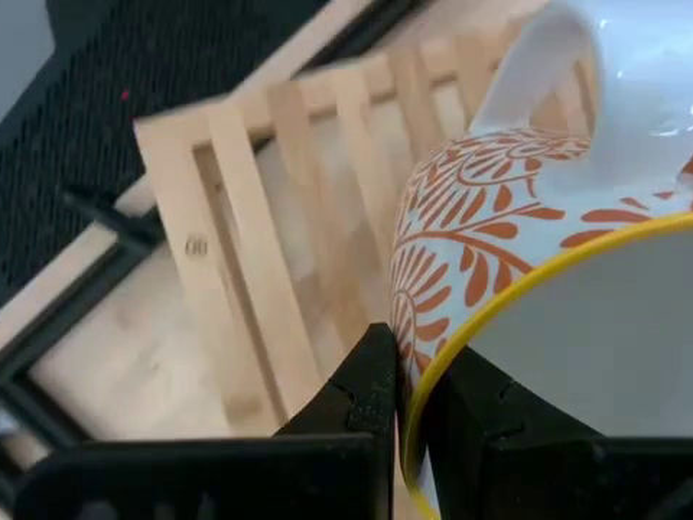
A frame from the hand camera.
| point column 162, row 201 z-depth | 20.8 cm |
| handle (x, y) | column 620, row 72 |
